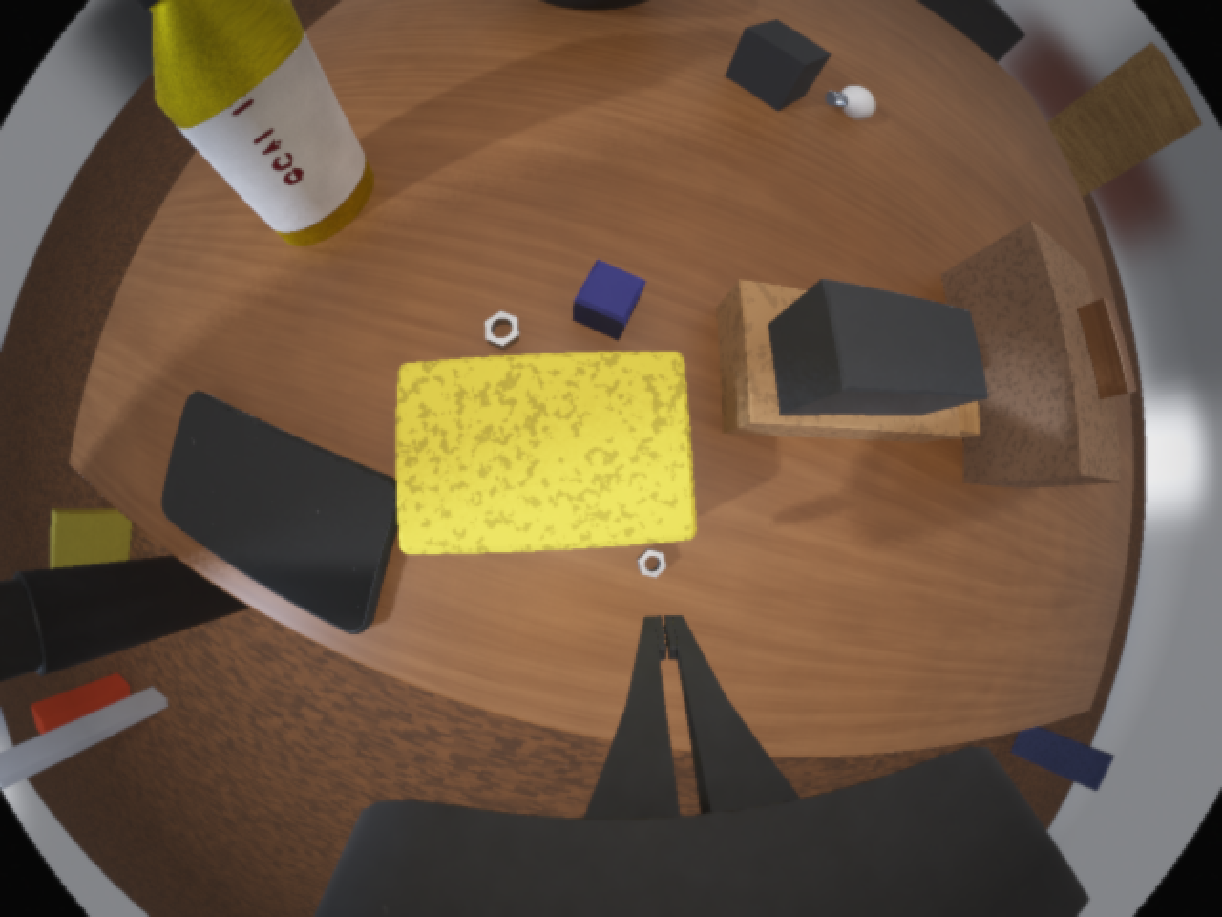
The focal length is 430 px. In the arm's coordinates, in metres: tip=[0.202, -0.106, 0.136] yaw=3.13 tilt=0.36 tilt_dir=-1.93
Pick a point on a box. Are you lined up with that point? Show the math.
Box: at (1033, 367)
Spot straight below the gripper: (637, 590)
Gap right in the image ~ 0.196 m
Gap up in the image ~ 0.091 m
Image right, in the arm's axes = (cos(yaw), sin(yaw)) = (cos(3.13), sin(3.13)) = (-1.000, 0.012)
Image up, in the arm's axes = (-sin(yaw), cos(yaw)) = (-0.012, -1.000)
Move = gap right * image right + gap up * image up = 0.196 * (-1.000, 0.012) + 0.091 * (-0.012, -1.000) = (-0.197, -0.089) m
New position = tip + move = (0.202, -0.106) + (-0.197, -0.089) = (0.005, -0.195) m
Length of the move = sqrt((-0.197)**2 + (-0.089)**2) = 0.216 m
Lined up (within 0.02 m)? 0.216 >= 0.02, so no
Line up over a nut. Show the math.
Nut: at (659, 562)
Spot straight below the gripper: (637, 590)
Gap right in the image ~ 0.008 m
Gap up in the image ~ 0.012 m
Image right, in the arm's axes = (cos(yaw), sin(yaw)) = (cos(3.13), sin(3.13)) = (-1.000, 0.012)
Image up, in the arm's axes = (-sin(yaw), cos(yaw)) = (-0.012, -1.000)
Move = gap right * image right + gap up * image up = 0.008 * (-1.000, 0.012) + 0.012 * (-0.012, -1.000) = (-0.008, -0.012) m
New position = tip + move = (0.202, -0.106) + (-0.008, -0.012) = (0.194, -0.118) m
Length of the move = sqrt((-0.008)**2 + (-0.012)**2) = 0.014 m
Already lined up (within 0.02 m)? 0.014 < 0.02, so yes
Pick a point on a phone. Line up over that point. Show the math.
Phone: at (283, 511)
Spot straight below the gripper: (637, 590)
Gap right in the image ~ -0.147 m
Gap up in the image ~ 0.031 m
Image right, in the arm's axes = (cos(yaw), sin(yaw)) = (cos(3.13), sin(3.13)) = (-1.000, 0.012)
Image up, in the arm's axes = (-sin(yaw), cos(yaw)) = (-0.012, -1.000)
Move = gap right * image right + gap up * image up = -0.147 * (-1.000, 0.012) + 0.031 * (-0.012, -1.000) = (0.147, -0.033) m
New position = tip + move = (0.202, -0.106) + (0.147, -0.033) = (0.349, -0.139) m
Length of the move = sqrt(0.147**2 + (-0.033)**2) = 0.151 m
Already lined up (within 0.02 m)? 0.151 >= 0.02, so no
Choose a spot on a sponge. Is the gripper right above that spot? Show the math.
Sponge: at (543, 453)
Spot straight below the gripper: (637, 590)
Gap right in the image ~ -0.035 m
Gap up in the image ~ 0.052 m
Image right, in the arm's axes = (cos(yaw), sin(yaw)) = (cos(3.13), sin(3.13)) = (-1.000, 0.012)
Image up, in the arm's axes = (-sin(yaw), cos(yaw)) = (-0.012, -1.000)
Move = gap right * image right + gap up * image up = -0.035 * (-1.000, 0.012) + 0.052 * (-0.012, -1.000) = (0.034, -0.052) m
New position = tip + move = (0.202, -0.106) + (0.034, -0.052) = (0.236, -0.158) m
Length of the move = sqrt(0.034**2 + (-0.052)**2) = 0.062 m
Lined up (within 0.02 m)? 0.062 >= 0.02, so no
